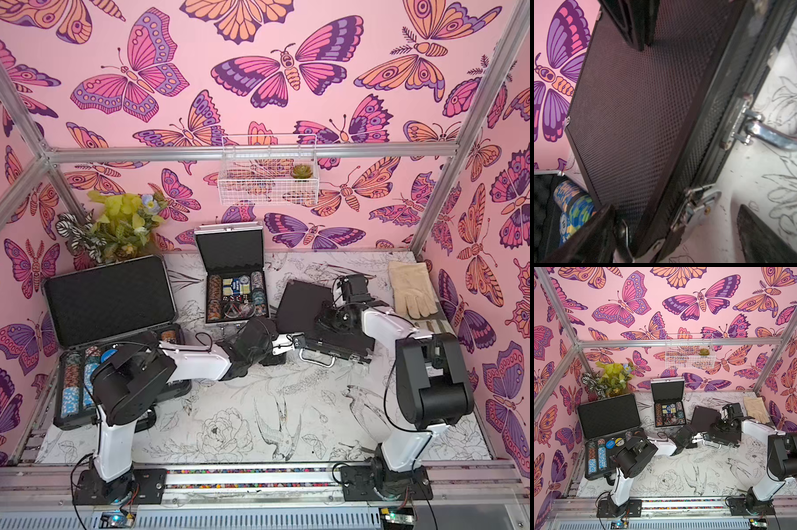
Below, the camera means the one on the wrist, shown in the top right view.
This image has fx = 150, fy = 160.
For alignment with the silver latch at [700, 205], the direction of travel is right.
In the wrist camera image, the vertical offset of the silver latch at [700, 205] from the gripper's pointing line is 0.8 centimeters up.
Measured from the camera, the silver latch at [700, 205] is 9.1 centimeters away.
